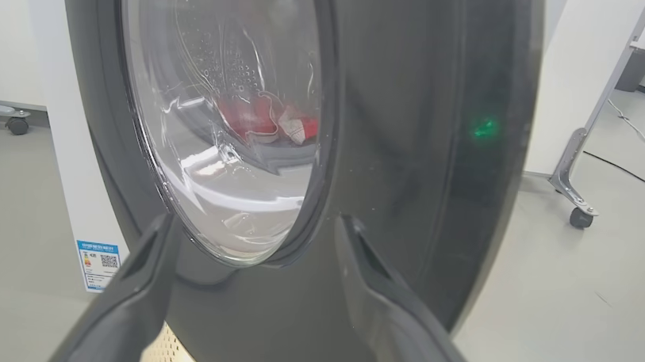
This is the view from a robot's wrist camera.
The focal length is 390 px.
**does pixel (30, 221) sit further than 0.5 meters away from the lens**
yes

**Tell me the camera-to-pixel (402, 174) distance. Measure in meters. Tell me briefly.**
The z-distance from the camera to pixel (402, 174) is 0.114 meters.

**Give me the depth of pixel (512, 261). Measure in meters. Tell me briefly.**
The range from the camera to pixel (512, 261) is 0.863 meters.

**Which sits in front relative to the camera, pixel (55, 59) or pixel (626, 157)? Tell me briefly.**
Comparing how far pixel (55, 59) and pixel (626, 157) are from the camera, the nearer is pixel (55, 59).

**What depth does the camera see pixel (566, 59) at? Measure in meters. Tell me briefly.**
Along the camera's viewing axis, pixel (566, 59) is 0.962 meters out.

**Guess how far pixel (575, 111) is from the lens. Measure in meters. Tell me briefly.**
The depth of pixel (575, 111) is 1.035 meters.

